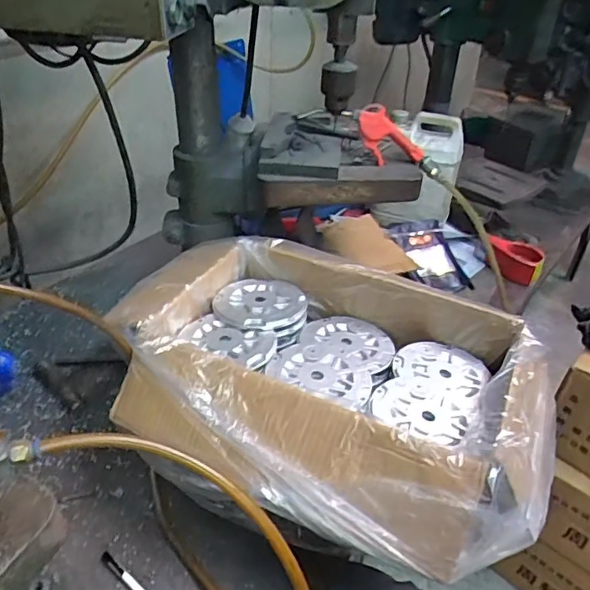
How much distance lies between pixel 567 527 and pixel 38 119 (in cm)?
141.6

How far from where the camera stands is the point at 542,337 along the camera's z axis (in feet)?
6.60

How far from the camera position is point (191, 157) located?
878 mm

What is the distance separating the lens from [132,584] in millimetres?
643

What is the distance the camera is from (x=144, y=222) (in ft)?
4.88

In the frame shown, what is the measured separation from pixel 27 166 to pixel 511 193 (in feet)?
3.97

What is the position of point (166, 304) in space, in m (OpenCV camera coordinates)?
(-0.169, 0.013, 0.718)

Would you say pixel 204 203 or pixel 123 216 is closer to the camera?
pixel 204 203

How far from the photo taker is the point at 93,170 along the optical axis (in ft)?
4.18

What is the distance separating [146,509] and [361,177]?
0.56 metres

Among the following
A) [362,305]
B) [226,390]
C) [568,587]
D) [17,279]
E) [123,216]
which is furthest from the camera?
[123,216]

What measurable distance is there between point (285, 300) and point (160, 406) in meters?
0.24

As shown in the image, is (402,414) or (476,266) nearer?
(402,414)

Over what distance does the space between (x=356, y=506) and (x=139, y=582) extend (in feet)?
0.96

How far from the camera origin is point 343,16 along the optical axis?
71.0cm

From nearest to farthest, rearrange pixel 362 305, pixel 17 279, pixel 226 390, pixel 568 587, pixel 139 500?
pixel 226 390 < pixel 139 500 < pixel 362 305 < pixel 17 279 < pixel 568 587

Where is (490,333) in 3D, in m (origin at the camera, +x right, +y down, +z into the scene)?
(0.265, 0.053, 0.735)

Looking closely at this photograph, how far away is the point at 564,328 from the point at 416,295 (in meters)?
1.50

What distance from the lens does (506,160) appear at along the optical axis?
5.683 ft

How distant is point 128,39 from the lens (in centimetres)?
60.1

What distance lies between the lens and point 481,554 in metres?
0.53

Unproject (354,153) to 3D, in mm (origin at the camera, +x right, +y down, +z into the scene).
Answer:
(97, -231, 886)
